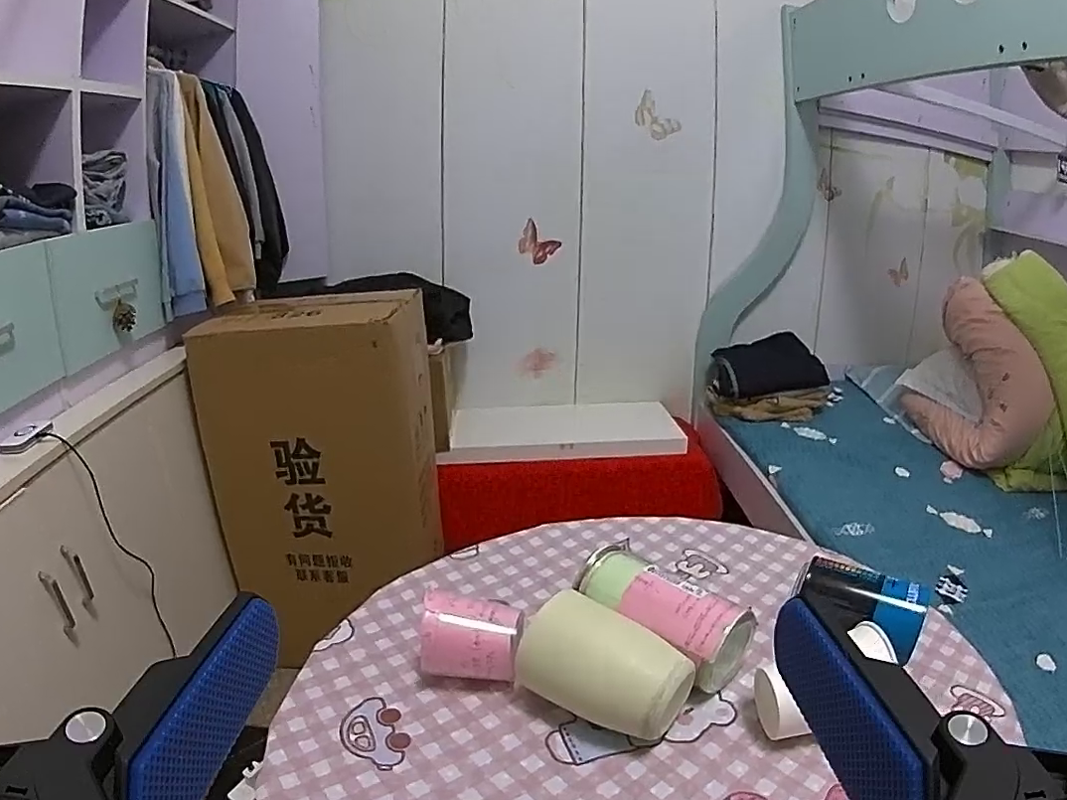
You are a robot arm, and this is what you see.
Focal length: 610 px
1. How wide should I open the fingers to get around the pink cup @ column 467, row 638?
6.9 centimeters wide.
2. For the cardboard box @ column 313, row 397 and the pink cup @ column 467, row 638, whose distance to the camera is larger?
The cardboard box is deeper.
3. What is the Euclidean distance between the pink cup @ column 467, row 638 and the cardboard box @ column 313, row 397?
About 79.0 centimeters.
